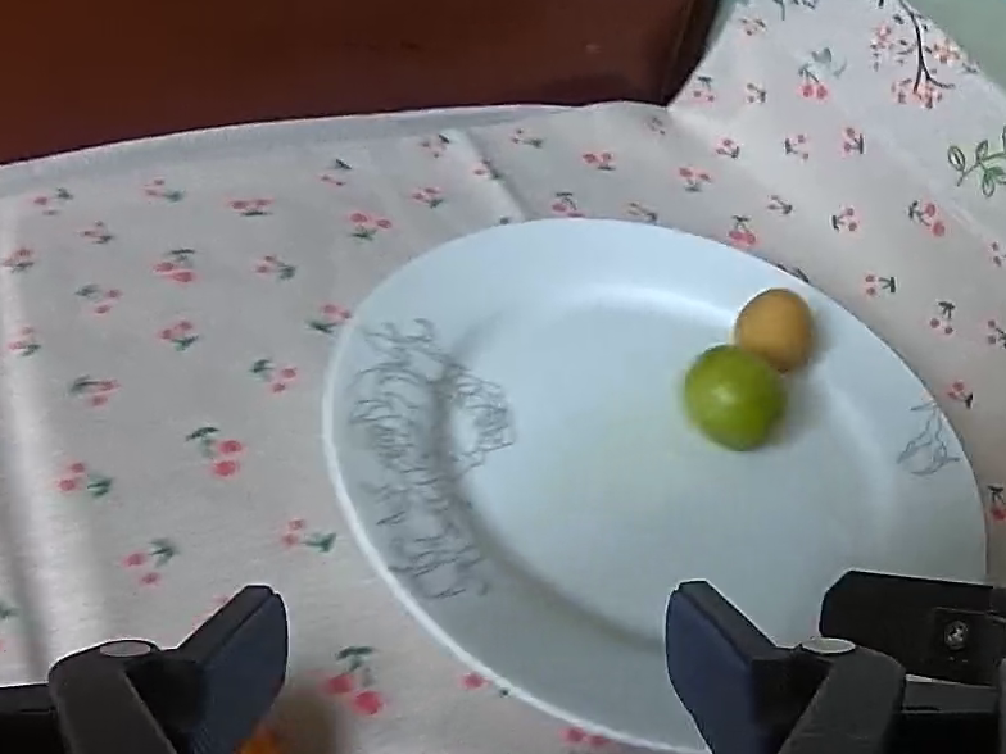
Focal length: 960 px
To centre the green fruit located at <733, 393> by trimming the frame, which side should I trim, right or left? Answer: left
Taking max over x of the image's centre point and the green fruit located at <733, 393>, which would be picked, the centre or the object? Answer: the object
